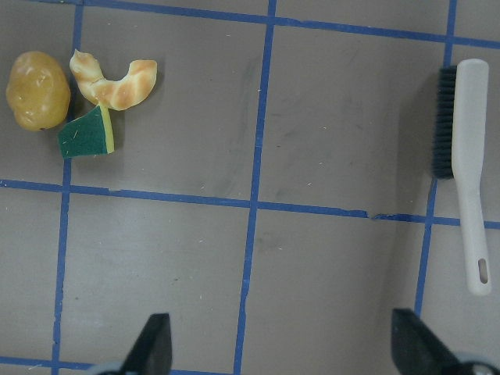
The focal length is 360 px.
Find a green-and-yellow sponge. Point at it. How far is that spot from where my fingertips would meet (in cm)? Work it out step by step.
Where the fingertips would meet: at (278, 319), depth ≈ 16.0 cm
Green-and-yellow sponge: at (87, 134), depth ≈ 43.6 cm
Ahead = object depth − fingertip depth = 43.6 − 16.0 = 27.6 cm
Right of the fingertips ≈ -20.9 cm
Down from the fingertips ≈ -12.3 cm
Straight-line distance = √(ahead² + right² + down²) = √(27.6² + (-20.9)² + (-12.3)²) = 36.7 cm
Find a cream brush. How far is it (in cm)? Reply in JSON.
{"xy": [469, 156], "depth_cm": 43.4}
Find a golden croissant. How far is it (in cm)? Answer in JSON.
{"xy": [119, 96], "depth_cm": 43.9}
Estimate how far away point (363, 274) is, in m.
0.488
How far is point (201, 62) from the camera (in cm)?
46.3
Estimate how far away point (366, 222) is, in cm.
48.3
